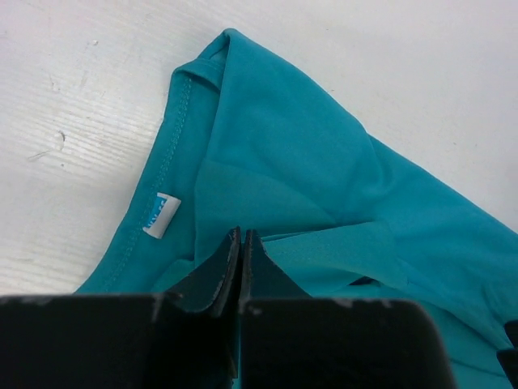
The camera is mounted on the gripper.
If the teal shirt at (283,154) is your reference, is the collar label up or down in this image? Down
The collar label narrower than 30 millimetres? Yep
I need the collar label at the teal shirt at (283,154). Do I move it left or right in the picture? Right
